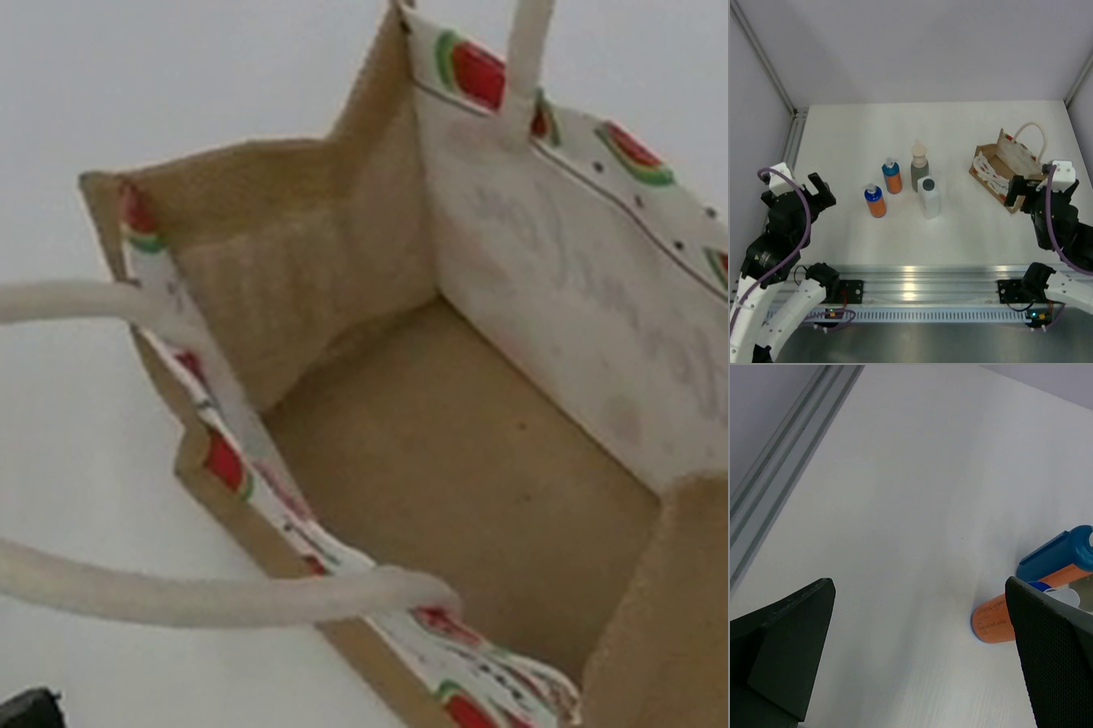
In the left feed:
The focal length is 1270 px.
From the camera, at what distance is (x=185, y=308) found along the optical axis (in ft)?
1.254

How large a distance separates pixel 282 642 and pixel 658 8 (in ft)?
1.185

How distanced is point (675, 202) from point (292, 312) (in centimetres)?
13.7

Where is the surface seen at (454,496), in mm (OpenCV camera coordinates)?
(34, 50, 470)

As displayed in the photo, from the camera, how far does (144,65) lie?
24.70 inches

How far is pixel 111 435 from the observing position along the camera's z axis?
506 mm

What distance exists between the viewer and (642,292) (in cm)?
40.0

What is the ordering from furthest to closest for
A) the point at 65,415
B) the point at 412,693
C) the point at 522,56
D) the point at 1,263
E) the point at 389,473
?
the point at 1,263
the point at 65,415
the point at 389,473
the point at 412,693
the point at 522,56

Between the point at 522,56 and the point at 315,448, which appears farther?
the point at 315,448

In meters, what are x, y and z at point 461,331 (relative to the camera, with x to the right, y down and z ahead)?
(0.039, -0.012, 0.505)

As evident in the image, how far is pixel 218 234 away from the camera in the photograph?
395 mm

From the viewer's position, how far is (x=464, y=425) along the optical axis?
48.4cm

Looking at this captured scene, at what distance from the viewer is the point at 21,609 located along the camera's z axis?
46.4cm

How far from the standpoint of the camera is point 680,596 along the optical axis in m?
0.305

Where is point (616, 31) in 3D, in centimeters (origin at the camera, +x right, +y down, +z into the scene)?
(12.0, -15.5, 61.4)

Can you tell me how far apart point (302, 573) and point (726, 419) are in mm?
157

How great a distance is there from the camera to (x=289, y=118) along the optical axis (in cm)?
59.9

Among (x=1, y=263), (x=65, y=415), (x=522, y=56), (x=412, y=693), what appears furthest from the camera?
(x=1, y=263)

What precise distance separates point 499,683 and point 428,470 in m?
0.173

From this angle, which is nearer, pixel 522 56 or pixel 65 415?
pixel 522 56

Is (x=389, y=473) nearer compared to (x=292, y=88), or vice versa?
(x=389, y=473)

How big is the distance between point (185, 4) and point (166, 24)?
15mm

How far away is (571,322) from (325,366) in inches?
3.99
